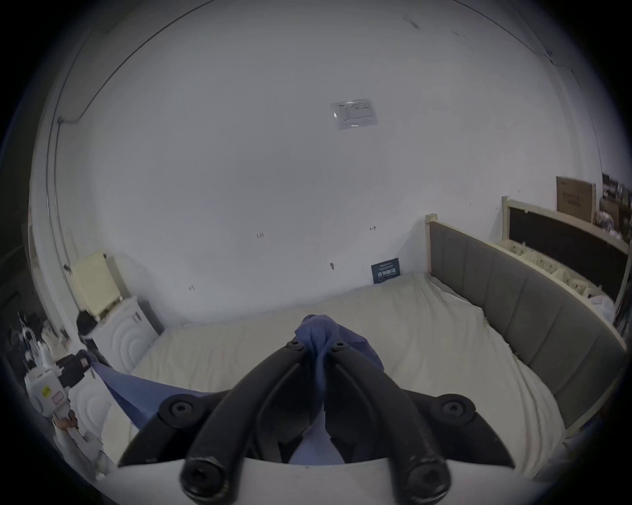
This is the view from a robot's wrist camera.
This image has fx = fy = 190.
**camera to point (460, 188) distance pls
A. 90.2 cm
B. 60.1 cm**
A. 90.2 cm

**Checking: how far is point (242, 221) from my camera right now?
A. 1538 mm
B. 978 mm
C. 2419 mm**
B. 978 mm

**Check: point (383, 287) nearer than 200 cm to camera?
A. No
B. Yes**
B. Yes

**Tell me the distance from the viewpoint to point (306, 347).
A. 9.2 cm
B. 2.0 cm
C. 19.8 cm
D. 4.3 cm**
A. 9.2 cm

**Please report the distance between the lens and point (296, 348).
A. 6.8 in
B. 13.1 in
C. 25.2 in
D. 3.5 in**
D. 3.5 in

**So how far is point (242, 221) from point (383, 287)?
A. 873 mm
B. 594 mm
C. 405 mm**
A. 873 mm

